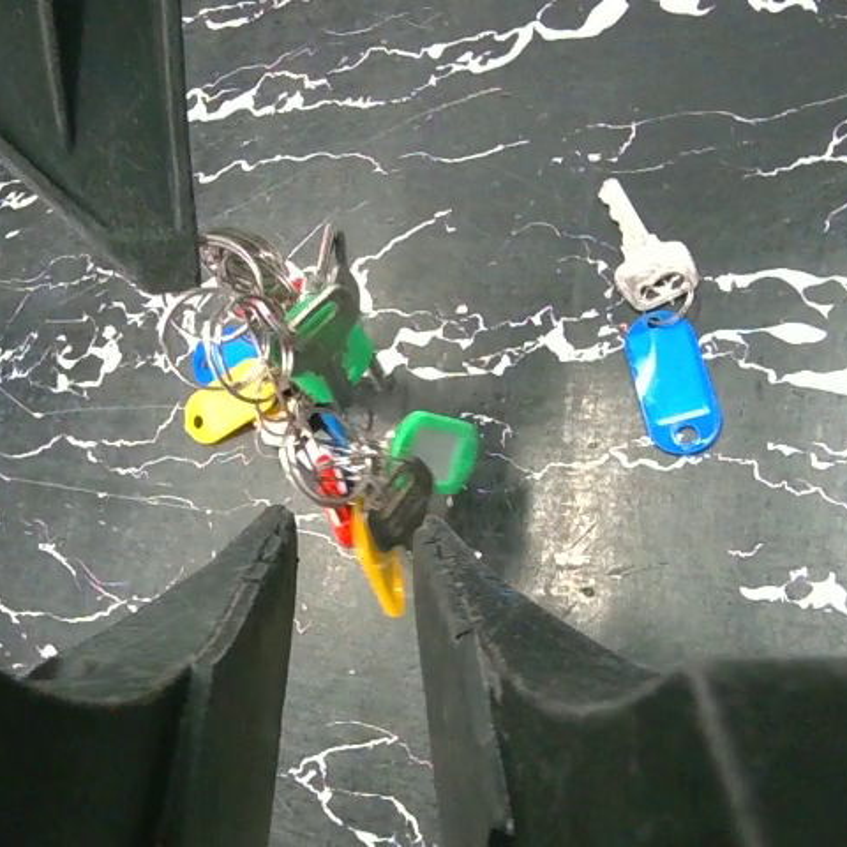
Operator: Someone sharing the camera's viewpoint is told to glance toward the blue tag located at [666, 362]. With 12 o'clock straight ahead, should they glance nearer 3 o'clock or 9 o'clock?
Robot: 3 o'clock.
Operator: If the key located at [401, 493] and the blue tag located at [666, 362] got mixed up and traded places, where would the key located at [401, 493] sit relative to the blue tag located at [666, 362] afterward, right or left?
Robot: Right.
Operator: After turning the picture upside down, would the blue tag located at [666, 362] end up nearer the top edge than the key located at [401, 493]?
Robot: No.
